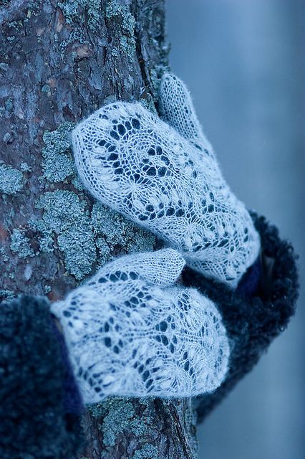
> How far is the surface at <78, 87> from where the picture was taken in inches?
~28 inches
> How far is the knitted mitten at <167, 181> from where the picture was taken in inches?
~27 inches
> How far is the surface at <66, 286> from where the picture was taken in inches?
~27 inches
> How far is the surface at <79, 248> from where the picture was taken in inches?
~27 inches
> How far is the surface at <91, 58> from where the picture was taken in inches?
~28 inches
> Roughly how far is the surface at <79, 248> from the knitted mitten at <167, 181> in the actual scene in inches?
~4 inches
